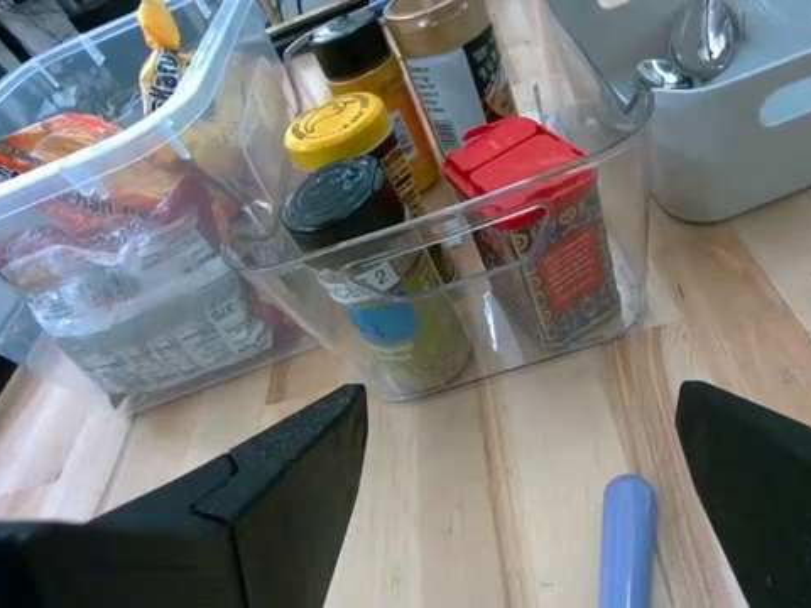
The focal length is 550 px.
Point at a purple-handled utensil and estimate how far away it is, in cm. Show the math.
Pixel: (629, 524)
Edge pixels: (600, 540), (654, 543)
Size in pixels = sqrt((654 - 600)**2 + (543 - 540)**2) = 54 px
Physical size ~ 1.8 cm
Distance from the camera = focal length * physical size / size in pixels = 550 * 1.8 / 54 = 18.3 cm
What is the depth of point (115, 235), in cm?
23.5
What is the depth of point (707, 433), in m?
0.094
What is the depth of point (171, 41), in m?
0.338
